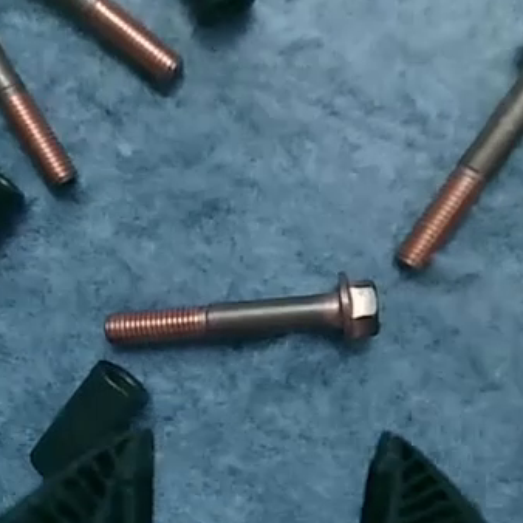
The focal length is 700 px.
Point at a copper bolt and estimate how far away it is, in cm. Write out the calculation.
Location: (348, 307)
Edges: (139, 311), (377, 306)
Apparent size = sqrt((377 - 139)**2 + (311 - 306)**2) = 238 px
Actual size ~ 6.5 cm
Depth = focal length * actual size / apparent size = 700 * 6.5 / 238 = 19.1 cm
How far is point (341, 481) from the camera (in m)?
0.196
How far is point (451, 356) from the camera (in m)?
0.190
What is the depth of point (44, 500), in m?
0.105
